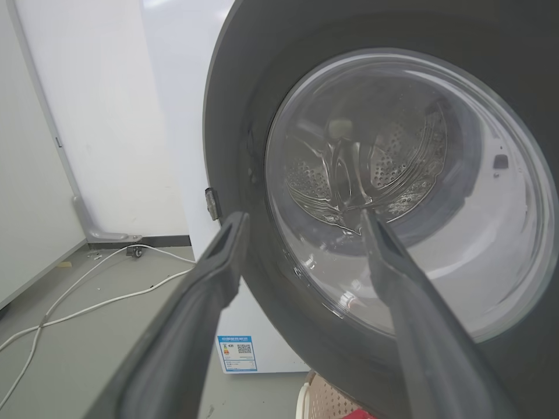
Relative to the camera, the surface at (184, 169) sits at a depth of 0.441 meters.
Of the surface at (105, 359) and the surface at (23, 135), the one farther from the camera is the surface at (23, 135).
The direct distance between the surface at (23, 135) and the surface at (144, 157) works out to 0.351 meters.
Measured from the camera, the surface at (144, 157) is 1.077 meters away.
